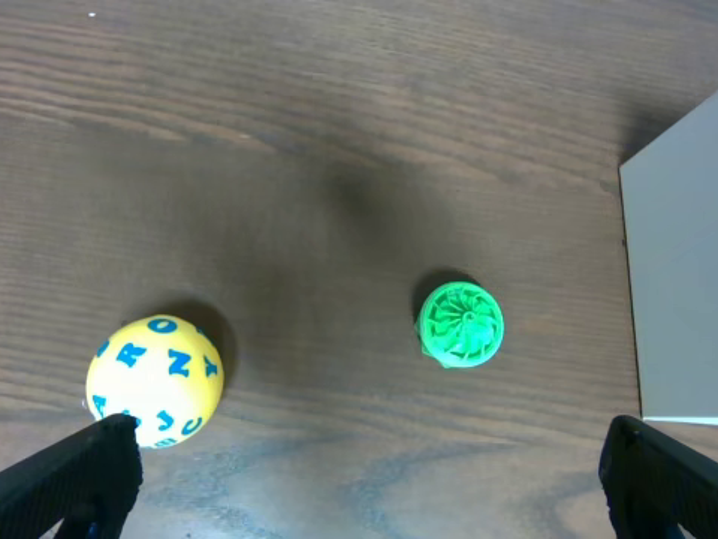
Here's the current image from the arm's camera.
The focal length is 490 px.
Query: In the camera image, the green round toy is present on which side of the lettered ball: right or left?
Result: Right
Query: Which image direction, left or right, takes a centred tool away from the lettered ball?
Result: Right
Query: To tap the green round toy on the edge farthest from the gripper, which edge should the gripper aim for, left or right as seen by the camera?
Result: Right
